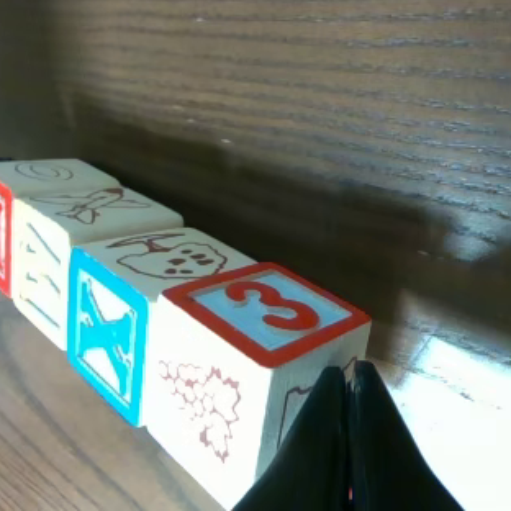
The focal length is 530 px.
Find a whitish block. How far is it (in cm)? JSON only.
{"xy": [126, 267], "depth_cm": 11.2}
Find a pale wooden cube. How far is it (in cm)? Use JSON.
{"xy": [253, 330], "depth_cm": 9.5}
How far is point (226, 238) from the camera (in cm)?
14.3
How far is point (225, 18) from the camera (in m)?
0.13
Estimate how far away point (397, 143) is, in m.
0.11
